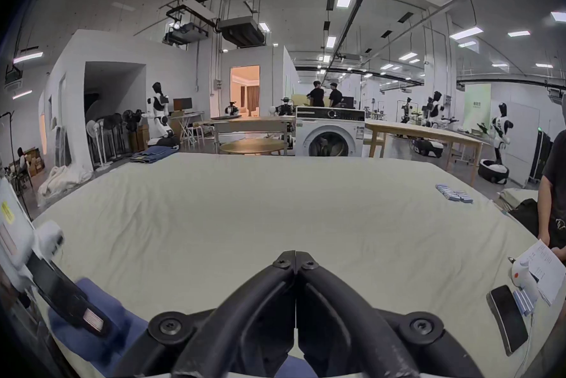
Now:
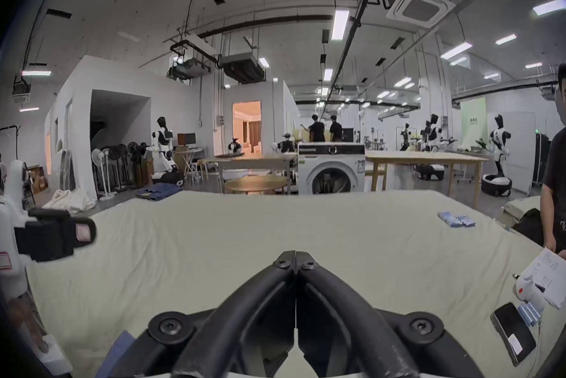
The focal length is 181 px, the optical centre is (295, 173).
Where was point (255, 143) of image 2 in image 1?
[252, 108]
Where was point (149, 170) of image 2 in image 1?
[144, 137]
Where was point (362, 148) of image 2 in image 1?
[361, 114]
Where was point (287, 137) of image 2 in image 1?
[286, 101]
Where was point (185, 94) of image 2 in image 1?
[181, 59]
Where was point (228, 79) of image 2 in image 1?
[226, 43]
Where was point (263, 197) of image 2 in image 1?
[259, 159]
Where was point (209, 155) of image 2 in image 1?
[205, 118]
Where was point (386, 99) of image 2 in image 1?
[389, 72]
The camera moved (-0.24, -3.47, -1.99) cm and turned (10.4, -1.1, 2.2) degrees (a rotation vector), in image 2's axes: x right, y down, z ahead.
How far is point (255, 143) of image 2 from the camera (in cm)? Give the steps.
Same point in image 1: (252, 108)
Lens distortion: small
Corrected for the turn = (252, 108) rotated by (-10.4, 1.1, -2.2) degrees = (256, 145)
Disparity in y = 145 − 143 = 2 px, too small to triangulate
Estimated depth ≈ 697.7 cm
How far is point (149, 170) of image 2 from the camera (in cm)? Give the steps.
Same point in image 1: (144, 137)
Lens distortion: too large to triangulate
Estimated depth ≈ 376.4 cm
